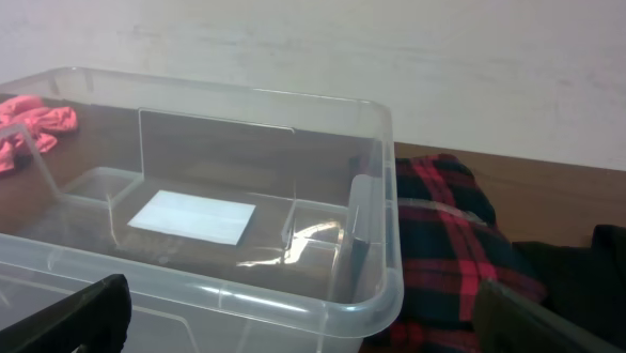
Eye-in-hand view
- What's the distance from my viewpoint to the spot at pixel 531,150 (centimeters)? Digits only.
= 58.6
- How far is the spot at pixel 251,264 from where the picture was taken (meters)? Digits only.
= 0.324
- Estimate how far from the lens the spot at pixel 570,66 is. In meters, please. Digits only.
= 0.520
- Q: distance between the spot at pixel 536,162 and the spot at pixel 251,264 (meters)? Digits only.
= 0.509
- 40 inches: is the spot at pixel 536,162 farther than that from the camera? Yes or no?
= No.
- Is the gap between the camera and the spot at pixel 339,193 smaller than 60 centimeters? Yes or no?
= Yes.
